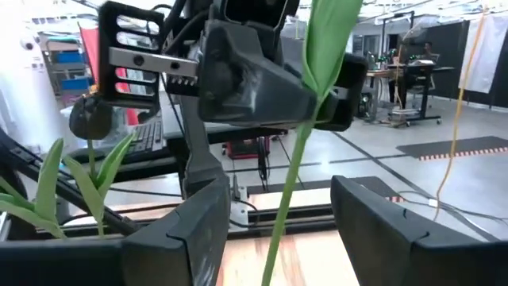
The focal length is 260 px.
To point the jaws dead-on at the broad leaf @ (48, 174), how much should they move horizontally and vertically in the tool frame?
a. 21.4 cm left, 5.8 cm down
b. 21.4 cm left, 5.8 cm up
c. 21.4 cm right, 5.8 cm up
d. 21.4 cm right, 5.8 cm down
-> a. 21.4 cm left, 5.8 cm down
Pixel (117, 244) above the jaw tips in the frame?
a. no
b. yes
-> a. no
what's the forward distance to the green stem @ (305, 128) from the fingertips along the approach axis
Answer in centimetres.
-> 1.7 cm
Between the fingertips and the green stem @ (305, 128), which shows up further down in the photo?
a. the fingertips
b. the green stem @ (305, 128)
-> a. the fingertips
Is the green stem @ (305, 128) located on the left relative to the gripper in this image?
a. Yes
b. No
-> b. No
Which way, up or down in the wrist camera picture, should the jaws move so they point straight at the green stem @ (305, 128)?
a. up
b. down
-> a. up
